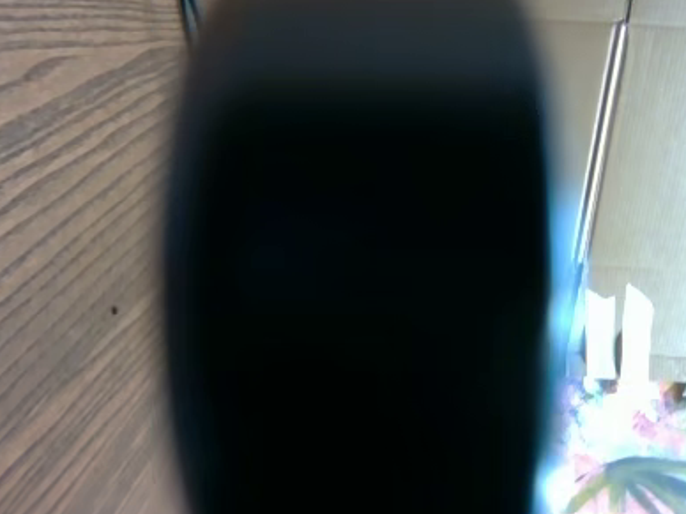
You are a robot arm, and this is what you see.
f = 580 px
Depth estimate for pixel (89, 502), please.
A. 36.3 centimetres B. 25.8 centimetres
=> B.
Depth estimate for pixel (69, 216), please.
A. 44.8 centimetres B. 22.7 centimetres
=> B.
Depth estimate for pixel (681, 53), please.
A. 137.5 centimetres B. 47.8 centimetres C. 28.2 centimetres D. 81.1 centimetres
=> D.
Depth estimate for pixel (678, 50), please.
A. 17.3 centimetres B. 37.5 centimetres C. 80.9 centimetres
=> C.
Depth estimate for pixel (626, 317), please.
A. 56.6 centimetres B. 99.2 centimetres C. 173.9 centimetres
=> B.
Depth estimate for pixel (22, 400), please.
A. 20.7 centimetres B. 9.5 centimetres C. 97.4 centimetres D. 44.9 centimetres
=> A.
